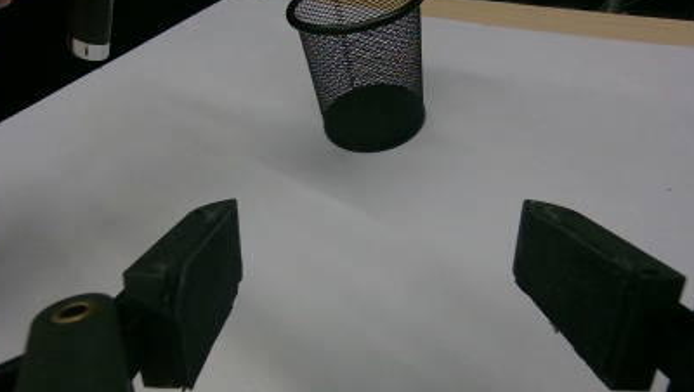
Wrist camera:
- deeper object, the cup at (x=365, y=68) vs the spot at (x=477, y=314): cup at (x=365, y=68)
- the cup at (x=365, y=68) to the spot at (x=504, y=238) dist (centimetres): 13.1
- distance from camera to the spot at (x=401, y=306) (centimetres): 20.1
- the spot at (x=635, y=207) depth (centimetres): 21.5
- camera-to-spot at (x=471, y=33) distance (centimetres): 37.4
